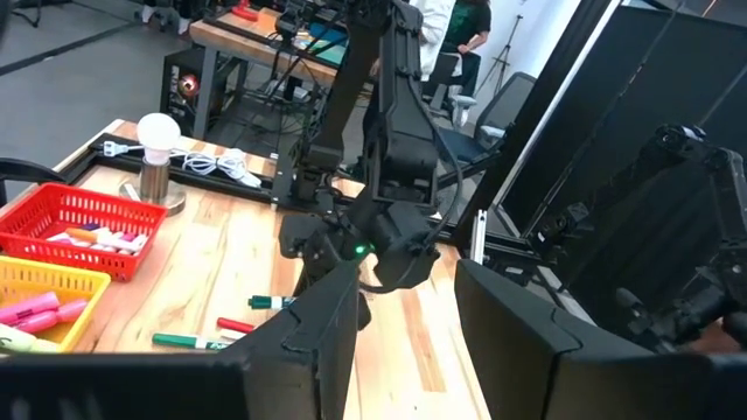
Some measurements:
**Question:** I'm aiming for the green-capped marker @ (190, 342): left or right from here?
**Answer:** Pretty sure it's left.

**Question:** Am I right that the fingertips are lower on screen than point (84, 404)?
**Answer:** No.

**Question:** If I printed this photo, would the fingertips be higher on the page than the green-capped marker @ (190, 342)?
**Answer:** Yes.

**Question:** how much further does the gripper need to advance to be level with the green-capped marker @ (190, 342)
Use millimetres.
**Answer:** About 264 millimetres along the axis.

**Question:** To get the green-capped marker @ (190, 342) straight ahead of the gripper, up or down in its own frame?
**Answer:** It's down in the gripper's frame.

